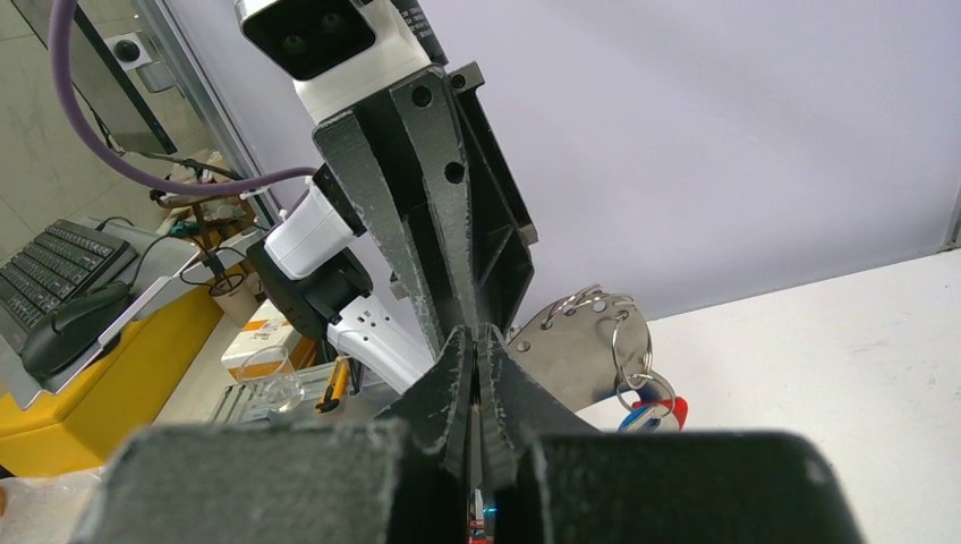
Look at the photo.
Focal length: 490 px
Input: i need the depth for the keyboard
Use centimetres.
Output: 58.4 cm.
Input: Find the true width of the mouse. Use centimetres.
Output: 4.9 cm.
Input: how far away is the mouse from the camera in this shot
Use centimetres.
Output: 43.7 cm.
